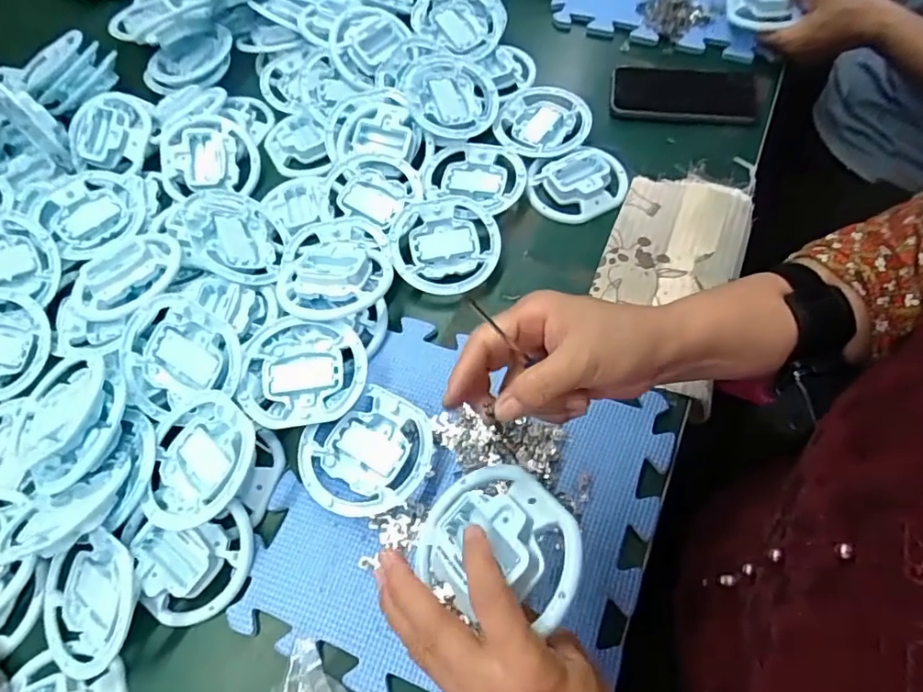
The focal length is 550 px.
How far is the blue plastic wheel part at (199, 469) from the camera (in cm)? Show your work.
Edges: (210, 391), (210, 521)
Physical size across the view ≈ 9.9 cm
Size in pixels = 521 - 391 = 130 px
Distance = focal length · physical size / size in pixels = 550 · 9.9 / 130 = 41.9 cm
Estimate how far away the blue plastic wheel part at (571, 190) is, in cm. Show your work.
Edges: (527, 185), (628, 185)
Physical size across the view ≈ 10.5 cm
Size in pixels = 628 - 527 = 101 px
Distance = focal length · physical size / size in pixels = 550 · 10.5 / 101 = 57.2 cm
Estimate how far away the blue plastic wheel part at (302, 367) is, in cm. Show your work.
Edges: (241, 373), (367, 373)
Physical size across the view ≈ 10.6 cm
Size in pixels = 367 - 241 = 126 px
Distance = focal length · physical size / size in pixels = 550 · 10.6 / 126 = 46.3 cm
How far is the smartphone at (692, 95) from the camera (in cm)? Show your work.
Edges: (610, 91), (757, 100)
Physical size across the view ≈ 16.6 cm
Size in pixels = √((757 - 610)² + (100 - 91)²) = 147 px
Distance = focal length · physical size / size in pixels = 550 · 16.6 / 147 = 62.1 cm
